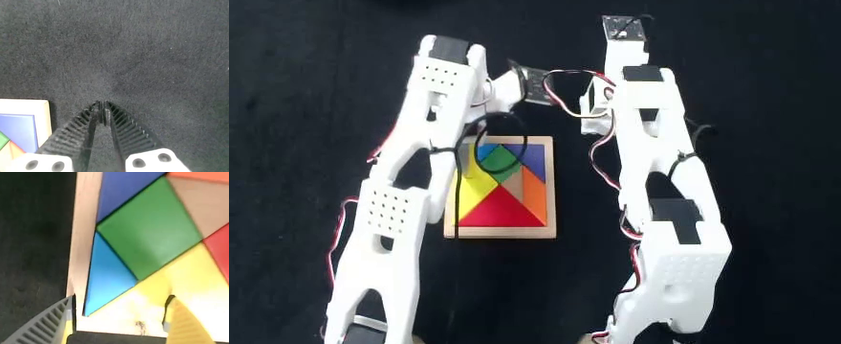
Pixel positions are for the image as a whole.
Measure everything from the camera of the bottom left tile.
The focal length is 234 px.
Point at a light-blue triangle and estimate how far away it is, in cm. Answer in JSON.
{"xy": [106, 272], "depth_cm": 11.6}
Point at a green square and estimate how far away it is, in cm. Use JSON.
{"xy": [150, 233], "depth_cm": 10.6}
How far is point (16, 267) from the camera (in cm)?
12.1
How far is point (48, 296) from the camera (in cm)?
12.9
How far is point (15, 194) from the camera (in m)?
0.10
